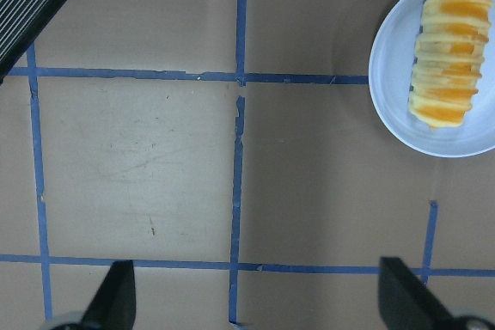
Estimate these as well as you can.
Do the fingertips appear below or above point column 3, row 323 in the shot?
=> The fingertips appear above point column 3, row 323 in the shot.
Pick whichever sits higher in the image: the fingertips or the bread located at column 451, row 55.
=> In the image, the bread located at column 451, row 55 appears higher than the fingertips.
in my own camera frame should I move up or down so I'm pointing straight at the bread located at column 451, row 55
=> Shift up, then it points at the bread located at column 451, row 55.
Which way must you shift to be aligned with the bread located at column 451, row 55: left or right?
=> That's right.
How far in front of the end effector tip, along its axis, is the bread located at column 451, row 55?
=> 251 millimeters in the pointing direction.
